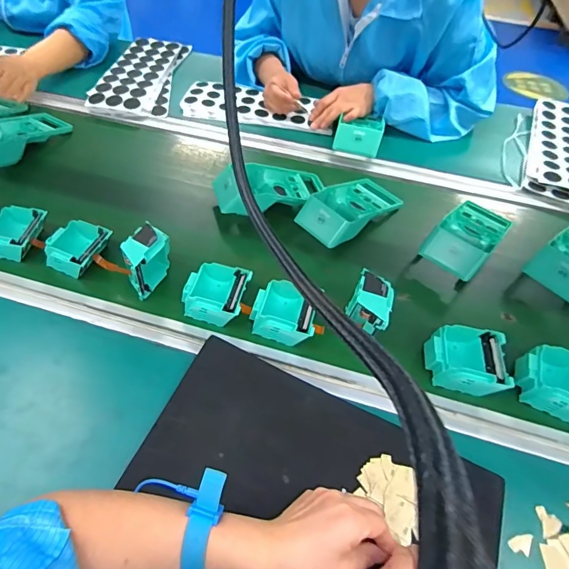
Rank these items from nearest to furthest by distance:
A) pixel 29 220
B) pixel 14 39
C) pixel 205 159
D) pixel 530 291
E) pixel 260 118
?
pixel 29 220 < pixel 530 291 < pixel 205 159 < pixel 260 118 < pixel 14 39

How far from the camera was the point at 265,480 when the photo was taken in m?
0.404

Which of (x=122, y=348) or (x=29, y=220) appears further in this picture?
(x=29, y=220)

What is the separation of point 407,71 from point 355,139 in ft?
0.701

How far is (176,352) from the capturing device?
0.483 m

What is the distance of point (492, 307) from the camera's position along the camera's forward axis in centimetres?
62.0

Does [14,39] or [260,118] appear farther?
[14,39]

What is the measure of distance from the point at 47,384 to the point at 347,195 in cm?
52.2

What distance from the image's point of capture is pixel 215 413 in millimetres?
430

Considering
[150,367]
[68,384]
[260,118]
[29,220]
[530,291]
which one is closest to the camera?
[68,384]

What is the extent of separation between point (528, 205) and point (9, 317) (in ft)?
2.750

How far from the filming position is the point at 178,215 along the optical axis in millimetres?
656

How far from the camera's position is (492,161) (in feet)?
2.733

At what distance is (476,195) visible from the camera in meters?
0.773

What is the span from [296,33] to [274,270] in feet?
1.979

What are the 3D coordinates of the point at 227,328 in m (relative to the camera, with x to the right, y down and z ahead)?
(-0.079, 0.058, 0.515)

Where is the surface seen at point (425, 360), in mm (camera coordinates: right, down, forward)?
(169, 96, 535)

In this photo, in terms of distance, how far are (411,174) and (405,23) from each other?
26.3 centimetres

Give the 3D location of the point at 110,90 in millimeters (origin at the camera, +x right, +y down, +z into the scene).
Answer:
(-360, -398, 776)

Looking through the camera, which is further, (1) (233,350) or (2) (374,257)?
(2) (374,257)

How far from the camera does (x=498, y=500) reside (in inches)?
17.39

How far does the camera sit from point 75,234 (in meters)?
0.534

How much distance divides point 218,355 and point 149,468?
0.141m
